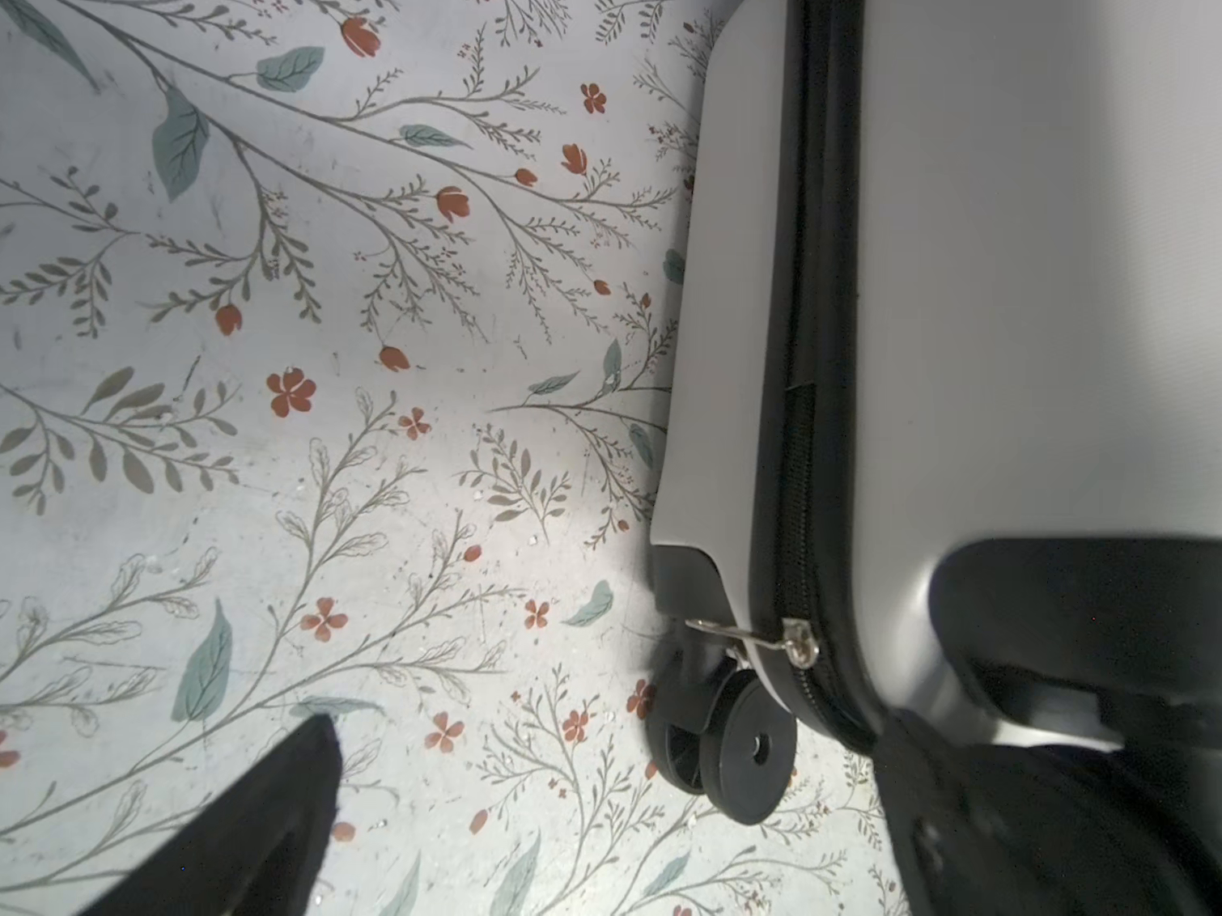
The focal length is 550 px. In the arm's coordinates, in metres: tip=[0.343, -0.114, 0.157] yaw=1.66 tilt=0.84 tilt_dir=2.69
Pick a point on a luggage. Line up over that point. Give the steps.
Luggage: pixel (1020, 523)
Where the gripper would land: (421, 644)
Error right in the picture ≈ 0.100 m
Error up in the picture ≈ 0.038 m
Picture right, in the arm's axes = (cos(yaw), sin(yaw)) = (cos(1.66), sin(1.66)) = (-0.089, 0.996)
Picture up, in the arm's axes = (-sin(yaw), cos(yaw)) = (-0.996, -0.089)
Move = error right · picture right + error up · picture up = 0.100 · (-0.089, 0.996) + 0.038 · (-0.996, -0.089) = (-0.047, 0.096) m
New position = tip + move = (0.343, -0.114) + (-0.047, 0.096) = (0.296, -0.018) m
Length of the move = √((-0.047)² + 0.096²) = 0.107 m
Already lined up (within 0.02 m)? 0.107 ≥ 0.02, so no
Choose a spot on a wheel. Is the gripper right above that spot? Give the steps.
Wheel: pixel (749, 739)
Where the gripper would land: (421, 644)
Error right in the picture ≈ 0.128 m
Error up in the picture ≈ -0.039 m
Picture right, in the arm's axes = (cos(yaw), sin(yaw)) = (cos(1.66), sin(1.66)) = (-0.089, 0.996)
Picture up, in the arm's axes = (-sin(yaw), cos(yaw)) = (-0.996, -0.089)
Move = error right · picture right + error up · picture up = 0.128 · (-0.089, 0.996) + (-0.039) · (-0.996, -0.089) = (0.027, 0.131) m
New position = tip + move = (0.343, -0.114) + (0.027, 0.131) = (0.370, 0.017) m
Length of the move = √(0.027² + 0.131²) = 0.134 m
Lined up (within 0.02 m)? 0.134 ≥ 0.02, so no
